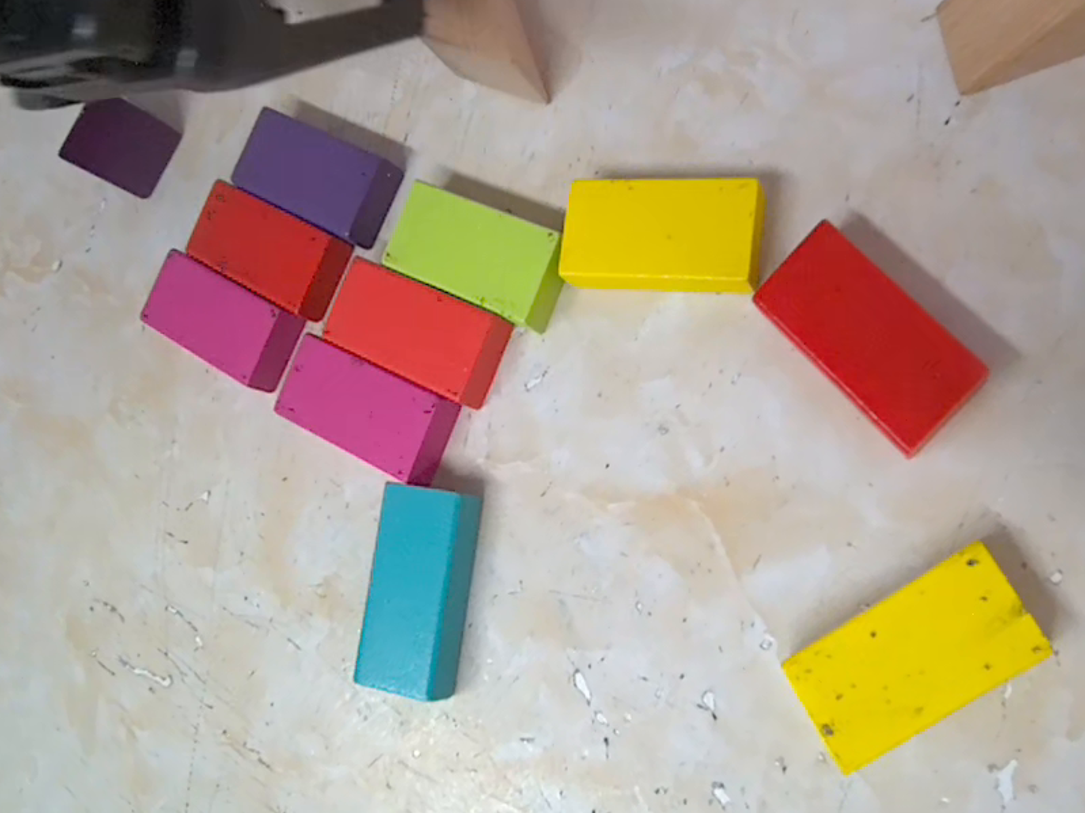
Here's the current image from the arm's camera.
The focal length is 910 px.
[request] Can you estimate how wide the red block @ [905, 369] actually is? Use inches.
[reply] 1.2 inches wide.
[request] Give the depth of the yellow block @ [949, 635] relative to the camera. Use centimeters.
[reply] Around 23.4 centimeters.
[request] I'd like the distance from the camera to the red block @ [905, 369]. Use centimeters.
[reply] About 24.8 centimeters.
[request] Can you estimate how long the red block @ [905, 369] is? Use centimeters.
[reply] Around 6.0 centimeters, longest side.
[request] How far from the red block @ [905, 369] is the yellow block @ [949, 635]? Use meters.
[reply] They're about 0.066 meters apart.
